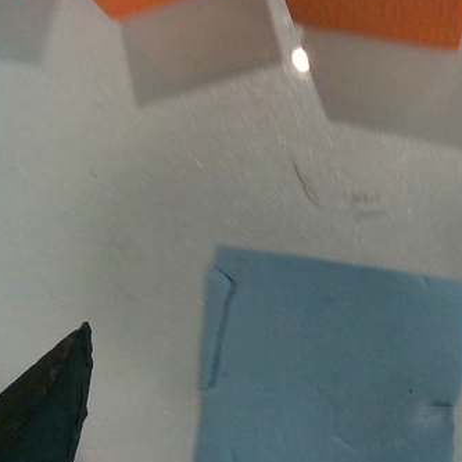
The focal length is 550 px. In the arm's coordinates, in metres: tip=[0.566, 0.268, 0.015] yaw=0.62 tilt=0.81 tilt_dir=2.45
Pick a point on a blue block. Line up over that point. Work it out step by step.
Blue block: pixel (333, 361)
Where the gripper would land: (311, 338)
Gap right in the picture ≈ 0.005 m
Gap up in the picture ≈ -0.005 m
Picture right, in the arm's axes = (cos(yaw), sin(yaw)) = (cos(0.62), sin(0.62)) = (0.814, 0.581)
Picture up, in the arm's axes = (-sin(yaw), cos(yaw)) = (-0.581, 0.814)
Move = gap right × picture right + gap up × picture up = 0.005 × (0.814, 0.581) + (-0.005) × (-0.581, 0.814) = (0.007, -0.001) m
Target = tip + move = (0.566, 0.268) + (0.007, -0.001) = (0.573, 0.267) m
Distance to move = √(0.007² + (-0.001)²) = 0.007 m
Lined up before moving (within 0.02 m)? 0.007 < 0.02, so yes
